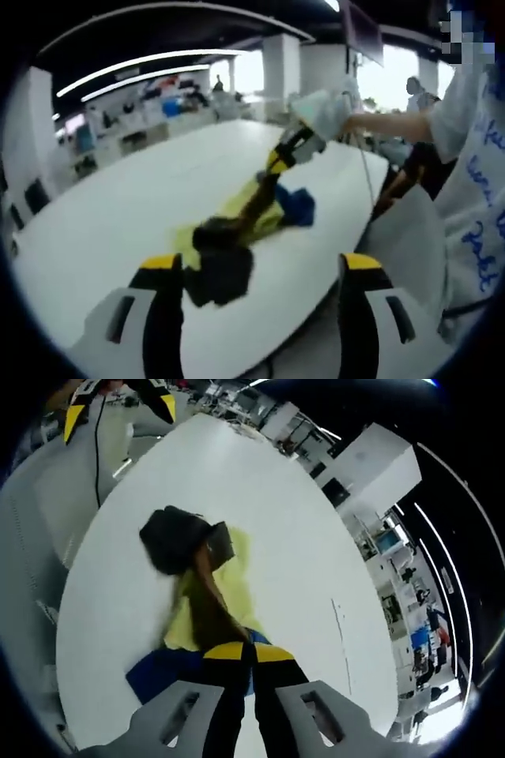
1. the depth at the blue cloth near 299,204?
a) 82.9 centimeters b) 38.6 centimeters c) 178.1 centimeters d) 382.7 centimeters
b
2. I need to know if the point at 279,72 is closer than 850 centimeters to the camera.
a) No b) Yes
b
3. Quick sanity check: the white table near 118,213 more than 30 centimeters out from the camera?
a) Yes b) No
a
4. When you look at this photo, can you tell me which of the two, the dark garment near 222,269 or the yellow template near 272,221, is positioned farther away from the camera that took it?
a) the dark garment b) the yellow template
b
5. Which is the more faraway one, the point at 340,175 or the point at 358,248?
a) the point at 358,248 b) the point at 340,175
b
